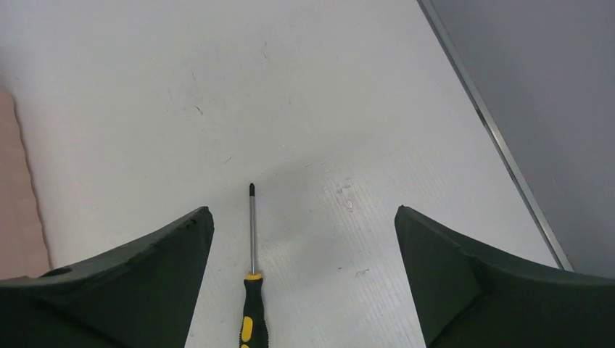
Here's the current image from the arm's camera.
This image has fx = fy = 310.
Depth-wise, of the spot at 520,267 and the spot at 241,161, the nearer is the spot at 520,267.
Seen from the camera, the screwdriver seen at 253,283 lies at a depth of thirty-three centimetres.
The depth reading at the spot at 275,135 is thirty-six centimetres.
